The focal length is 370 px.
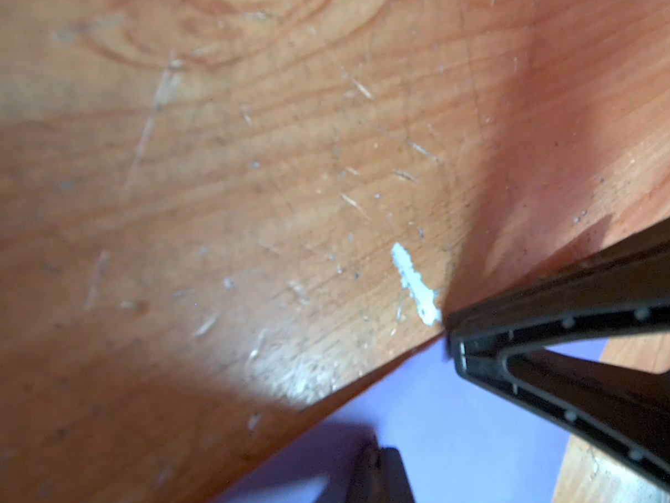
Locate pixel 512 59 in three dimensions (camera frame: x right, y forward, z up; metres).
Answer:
(0.056, 0.112, 0.057)

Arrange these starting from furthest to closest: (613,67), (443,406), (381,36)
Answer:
(613,67)
(443,406)
(381,36)

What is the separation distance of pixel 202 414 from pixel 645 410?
0.11 meters

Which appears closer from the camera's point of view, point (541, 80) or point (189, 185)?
point (189, 185)

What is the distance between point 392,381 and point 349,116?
0.208 feet

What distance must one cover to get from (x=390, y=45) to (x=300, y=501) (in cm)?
10.0

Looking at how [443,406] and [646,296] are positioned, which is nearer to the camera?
[646,296]

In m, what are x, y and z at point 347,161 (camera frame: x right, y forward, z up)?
(0.003, 0.084, 0.019)

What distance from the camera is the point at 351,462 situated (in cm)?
9.3

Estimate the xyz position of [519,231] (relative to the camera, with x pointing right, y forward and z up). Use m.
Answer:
(0.065, 0.123, 0.006)

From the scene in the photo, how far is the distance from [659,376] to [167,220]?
0.462 feet

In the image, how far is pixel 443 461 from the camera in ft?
0.37

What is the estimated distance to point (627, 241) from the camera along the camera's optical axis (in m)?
0.09

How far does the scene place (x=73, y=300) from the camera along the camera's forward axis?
0.199 ft

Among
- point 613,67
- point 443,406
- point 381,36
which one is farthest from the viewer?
point 613,67

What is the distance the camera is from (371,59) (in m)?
0.09

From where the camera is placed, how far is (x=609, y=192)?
0.526ft

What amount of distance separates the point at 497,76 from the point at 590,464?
188 millimetres

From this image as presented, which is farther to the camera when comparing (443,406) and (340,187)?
(443,406)

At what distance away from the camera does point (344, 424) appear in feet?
0.30

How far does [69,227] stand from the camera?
0.06 m

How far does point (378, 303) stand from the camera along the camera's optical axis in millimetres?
92

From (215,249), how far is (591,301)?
0.08 metres
